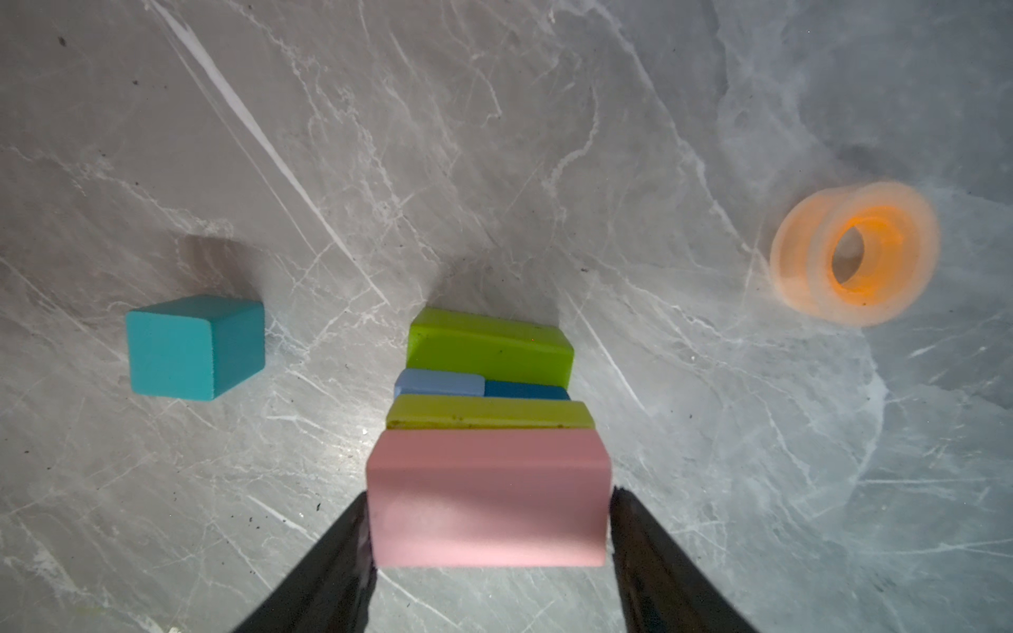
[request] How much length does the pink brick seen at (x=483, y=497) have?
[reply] My estimate is 5.9 centimeters.
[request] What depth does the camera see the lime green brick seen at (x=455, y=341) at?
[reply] About 12.8 centimeters from the camera.
